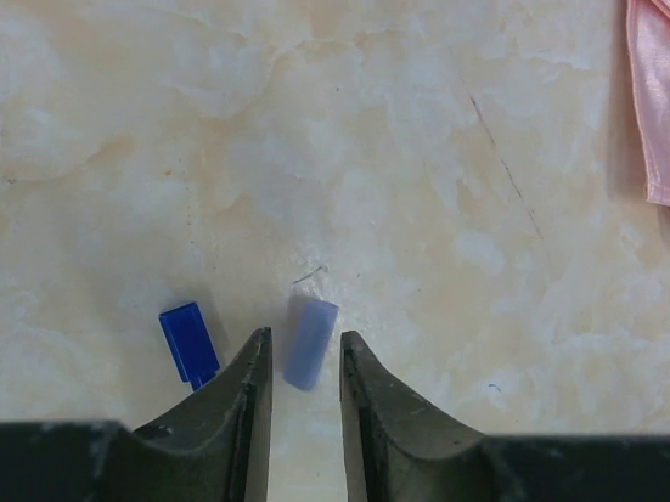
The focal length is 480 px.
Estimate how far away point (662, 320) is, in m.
0.221
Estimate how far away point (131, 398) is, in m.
0.159
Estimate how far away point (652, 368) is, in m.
0.221
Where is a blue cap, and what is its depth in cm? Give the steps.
Position in the image: (183, 323)
Edge pixels: (172, 353), (209, 340)
Span in pixels = √((209 - 172)² + (353 - 340)²) = 39 px
Actual span ≈ 1.2 cm
Depth = focal length × actual span / span in pixels = 480 × 1.2 / 39 = 14.8 cm
